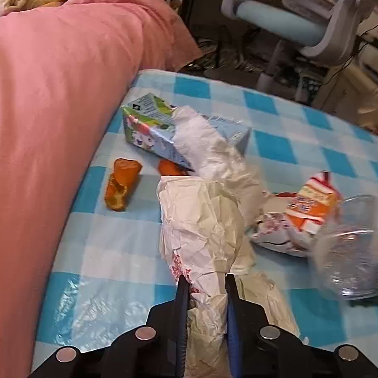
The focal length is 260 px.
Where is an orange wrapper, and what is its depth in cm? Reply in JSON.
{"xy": [121, 189], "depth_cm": 20.9}
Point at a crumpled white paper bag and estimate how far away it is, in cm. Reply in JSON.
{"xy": [205, 230], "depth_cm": 10.7}
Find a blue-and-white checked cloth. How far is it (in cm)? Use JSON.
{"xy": [306, 138], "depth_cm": 35.7}
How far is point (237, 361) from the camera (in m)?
0.066
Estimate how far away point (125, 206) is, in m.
0.217
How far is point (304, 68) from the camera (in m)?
1.282
